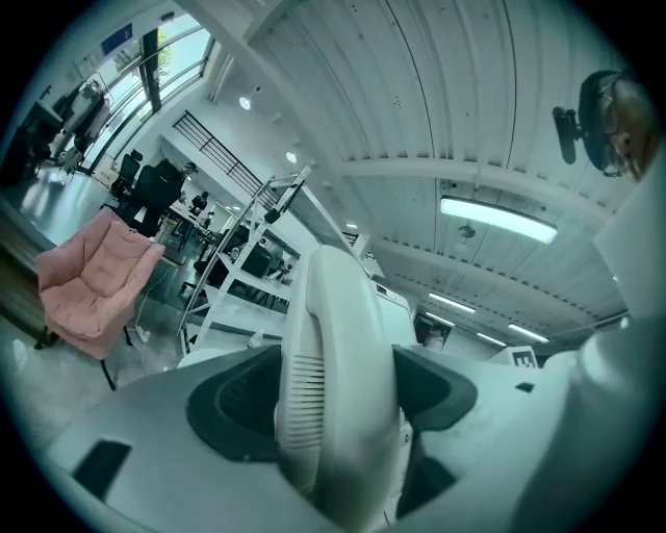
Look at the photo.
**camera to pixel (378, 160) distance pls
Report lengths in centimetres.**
167.3

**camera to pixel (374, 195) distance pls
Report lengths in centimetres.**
236.5

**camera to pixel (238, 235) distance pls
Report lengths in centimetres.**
210.8

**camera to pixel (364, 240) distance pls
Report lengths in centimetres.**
306.7

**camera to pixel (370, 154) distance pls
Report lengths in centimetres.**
168.2

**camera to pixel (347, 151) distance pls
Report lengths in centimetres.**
181.8

